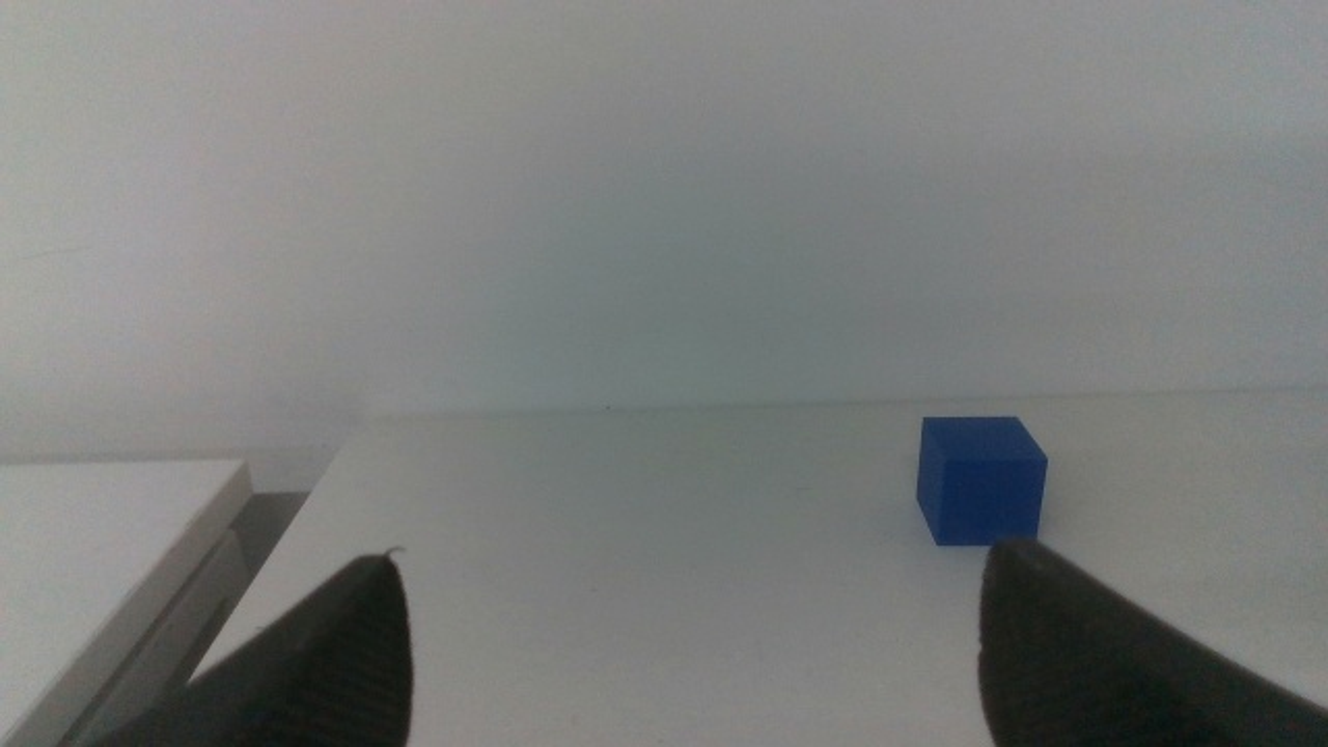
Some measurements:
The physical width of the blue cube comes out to 2.4 inches.
